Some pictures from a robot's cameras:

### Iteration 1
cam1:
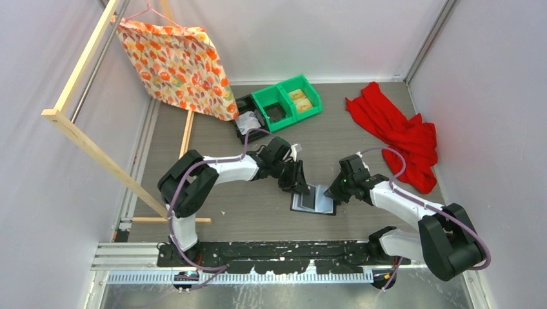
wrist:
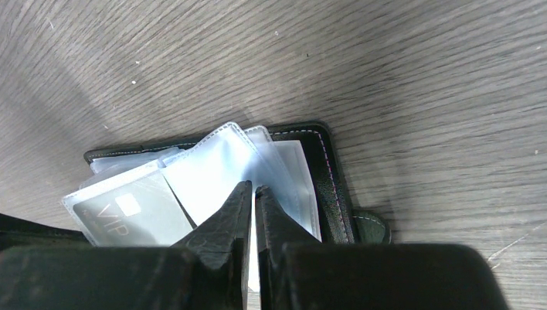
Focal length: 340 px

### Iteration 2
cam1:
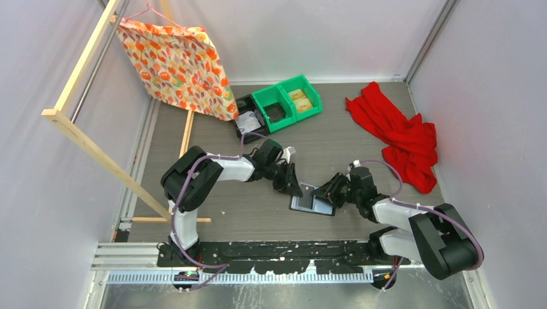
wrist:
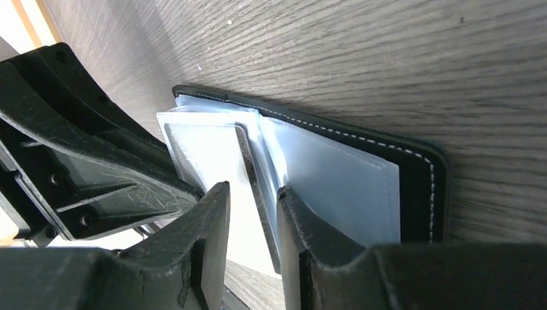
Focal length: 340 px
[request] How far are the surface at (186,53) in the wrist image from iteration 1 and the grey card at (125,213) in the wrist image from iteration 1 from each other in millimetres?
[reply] ~96 millimeters
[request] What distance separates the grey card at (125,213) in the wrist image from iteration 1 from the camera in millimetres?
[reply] That's 176 millimeters.
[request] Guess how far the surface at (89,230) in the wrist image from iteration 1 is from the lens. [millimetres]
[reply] Roughly 181 millimeters.
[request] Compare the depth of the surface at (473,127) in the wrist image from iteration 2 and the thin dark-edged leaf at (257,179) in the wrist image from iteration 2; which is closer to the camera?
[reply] The surface at (473,127) in the wrist image from iteration 2 is closer.
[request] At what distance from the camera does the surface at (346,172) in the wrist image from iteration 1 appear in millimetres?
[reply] Around 128 millimeters.
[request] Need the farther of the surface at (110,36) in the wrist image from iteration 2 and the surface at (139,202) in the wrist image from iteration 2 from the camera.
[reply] My answer is the surface at (110,36) in the wrist image from iteration 2.
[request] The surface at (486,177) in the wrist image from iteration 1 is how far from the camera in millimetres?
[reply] Around 106 millimeters.
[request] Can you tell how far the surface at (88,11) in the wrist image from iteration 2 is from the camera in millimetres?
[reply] I'd say 303 millimeters.
